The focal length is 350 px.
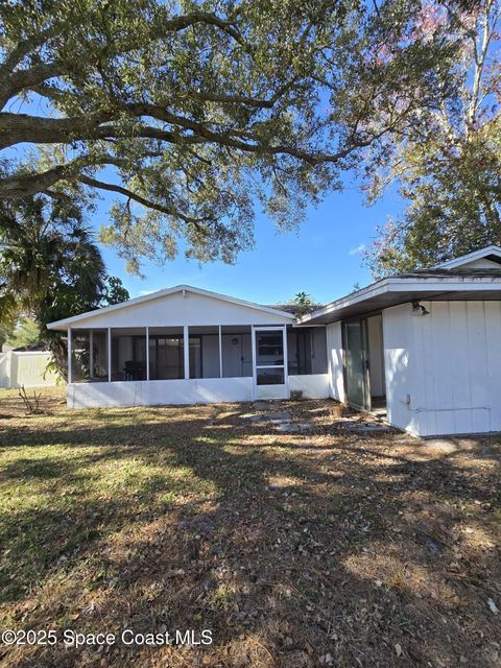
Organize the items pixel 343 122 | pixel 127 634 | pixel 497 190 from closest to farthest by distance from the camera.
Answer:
pixel 127 634 → pixel 343 122 → pixel 497 190

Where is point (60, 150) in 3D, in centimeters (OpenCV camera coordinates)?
(-543, -522, 1010)

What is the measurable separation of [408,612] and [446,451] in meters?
3.88

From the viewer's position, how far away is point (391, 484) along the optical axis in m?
4.33

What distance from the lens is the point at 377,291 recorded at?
5820mm

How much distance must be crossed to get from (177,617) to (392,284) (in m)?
4.93

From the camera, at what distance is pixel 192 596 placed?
8.12 feet

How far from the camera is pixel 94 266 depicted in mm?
12117

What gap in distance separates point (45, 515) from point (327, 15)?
7845mm

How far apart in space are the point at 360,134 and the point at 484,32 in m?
10.7

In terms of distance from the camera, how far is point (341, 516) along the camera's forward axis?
3.53 m

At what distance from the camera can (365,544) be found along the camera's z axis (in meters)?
3.04

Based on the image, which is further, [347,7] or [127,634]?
[347,7]

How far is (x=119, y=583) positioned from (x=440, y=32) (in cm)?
891

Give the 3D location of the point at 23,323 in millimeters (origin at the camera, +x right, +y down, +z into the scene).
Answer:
(-19360, -935, 30234)

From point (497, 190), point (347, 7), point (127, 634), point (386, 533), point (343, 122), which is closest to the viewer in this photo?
point (127, 634)

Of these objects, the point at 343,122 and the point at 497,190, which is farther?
the point at 497,190

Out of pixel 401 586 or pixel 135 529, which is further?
pixel 135 529

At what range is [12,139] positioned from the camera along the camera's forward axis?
611 centimetres

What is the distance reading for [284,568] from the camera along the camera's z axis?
109 inches

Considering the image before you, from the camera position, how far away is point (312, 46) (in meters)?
5.66

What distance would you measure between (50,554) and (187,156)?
786cm

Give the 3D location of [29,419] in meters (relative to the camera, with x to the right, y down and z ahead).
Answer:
(-5.65, 2.18, 9.08)
